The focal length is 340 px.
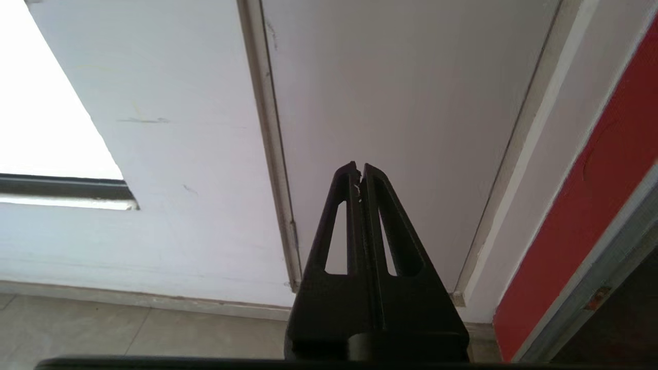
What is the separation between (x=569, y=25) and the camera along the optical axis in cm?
57.3

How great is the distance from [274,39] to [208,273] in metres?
0.751

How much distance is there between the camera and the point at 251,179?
0.828 metres

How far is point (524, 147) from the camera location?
0.718 metres

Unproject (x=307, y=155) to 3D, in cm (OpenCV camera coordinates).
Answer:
(-5.3, -8.3, 80.6)

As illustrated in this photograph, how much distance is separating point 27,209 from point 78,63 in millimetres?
592

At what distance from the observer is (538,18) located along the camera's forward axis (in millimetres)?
578

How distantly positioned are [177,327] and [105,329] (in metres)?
0.267

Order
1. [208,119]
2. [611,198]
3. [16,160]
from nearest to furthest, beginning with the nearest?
[611,198], [208,119], [16,160]

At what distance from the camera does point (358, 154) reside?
0.783 metres

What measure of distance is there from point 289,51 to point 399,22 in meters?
0.218

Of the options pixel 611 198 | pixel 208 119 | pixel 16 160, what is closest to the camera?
pixel 611 198

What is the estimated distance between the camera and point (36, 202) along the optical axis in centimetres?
99.0

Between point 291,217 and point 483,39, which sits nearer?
point 483,39

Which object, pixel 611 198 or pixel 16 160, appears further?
pixel 16 160

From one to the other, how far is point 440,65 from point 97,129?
0.800m

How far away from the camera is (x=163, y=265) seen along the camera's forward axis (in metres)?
1.078

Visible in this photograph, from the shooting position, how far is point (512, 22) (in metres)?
0.586

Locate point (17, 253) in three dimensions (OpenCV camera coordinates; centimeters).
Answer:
(-108.6, 22.0, 115.1)

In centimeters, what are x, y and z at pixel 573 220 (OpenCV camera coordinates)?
(50.9, 6.3, 68.9)

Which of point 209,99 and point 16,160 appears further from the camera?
point 16,160

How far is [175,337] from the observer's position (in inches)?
45.34

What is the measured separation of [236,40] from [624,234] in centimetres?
77.9
